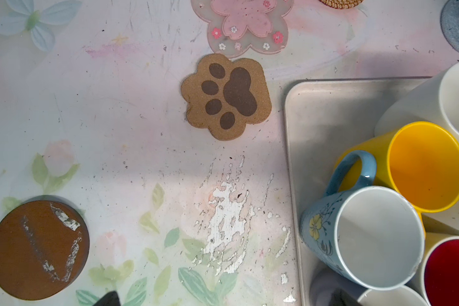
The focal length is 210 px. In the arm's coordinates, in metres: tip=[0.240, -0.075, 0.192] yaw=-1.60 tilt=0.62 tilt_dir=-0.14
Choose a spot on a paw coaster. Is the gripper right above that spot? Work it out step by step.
Paw coaster: at (225, 96)
Going straight down, the gripper lands at: (211, 238)
Offset right in the picture ≈ 0.020 m
Offset up in the picture ≈ 0.183 m
Picture right, in the arm's axes = (cos(yaw), sin(yaw)) = (cos(-1.60), sin(-1.60)) = (-0.029, -1.000)
Picture up, in the arm's axes = (-sin(yaw), cos(yaw)) = (1.000, -0.029)
Move = offset right · picture right + offset up · picture up = 0.020 · (-0.029, -1.000) + 0.183 · (1.000, -0.029) = (0.182, -0.025) m
Target = tip + move = (0.240, -0.075) + (0.182, -0.025) = (0.422, -0.100) m
Length of the move = √(0.182² + (-0.025)²) = 0.184 m
Lined up (within 0.02 m)? 0.184 ≥ 0.02, so no
